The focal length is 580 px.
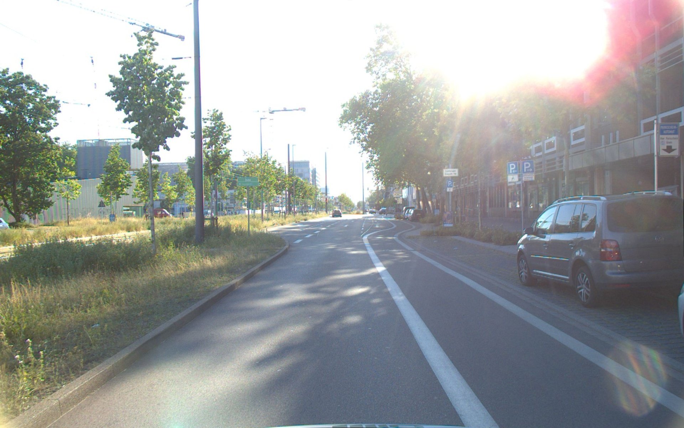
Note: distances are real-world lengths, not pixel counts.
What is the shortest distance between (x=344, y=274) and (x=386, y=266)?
263 cm

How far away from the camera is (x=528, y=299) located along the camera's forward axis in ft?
33.2

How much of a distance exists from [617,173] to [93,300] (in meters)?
28.4

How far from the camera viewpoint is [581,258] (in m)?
9.35

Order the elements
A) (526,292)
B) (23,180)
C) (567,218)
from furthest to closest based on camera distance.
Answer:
(23,180) → (526,292) → (567,218)

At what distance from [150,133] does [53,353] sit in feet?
34.5

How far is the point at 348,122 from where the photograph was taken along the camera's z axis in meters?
52.2

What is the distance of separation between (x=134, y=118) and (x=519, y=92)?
1054cm

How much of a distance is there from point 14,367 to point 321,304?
4.93 m

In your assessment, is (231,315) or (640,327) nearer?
(640,327)

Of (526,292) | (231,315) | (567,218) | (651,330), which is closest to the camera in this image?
(651,330)

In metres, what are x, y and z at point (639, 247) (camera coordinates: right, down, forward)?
(4.27, 0.52, 8.41)

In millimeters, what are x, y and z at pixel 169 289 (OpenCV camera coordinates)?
(-3319, 1389, 10688)

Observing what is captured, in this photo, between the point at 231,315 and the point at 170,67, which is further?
the point at 170,67

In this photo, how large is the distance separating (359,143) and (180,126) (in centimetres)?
3780

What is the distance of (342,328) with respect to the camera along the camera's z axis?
25.1ft

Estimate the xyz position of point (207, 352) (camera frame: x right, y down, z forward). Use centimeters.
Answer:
(-153, 147, 627)

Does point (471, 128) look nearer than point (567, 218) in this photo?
No

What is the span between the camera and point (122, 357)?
5.52 metres

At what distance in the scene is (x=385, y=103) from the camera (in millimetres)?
47755

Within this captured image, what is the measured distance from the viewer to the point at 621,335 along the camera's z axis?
23.5ft

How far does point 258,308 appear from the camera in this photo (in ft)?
29.7

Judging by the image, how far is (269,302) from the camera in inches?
380
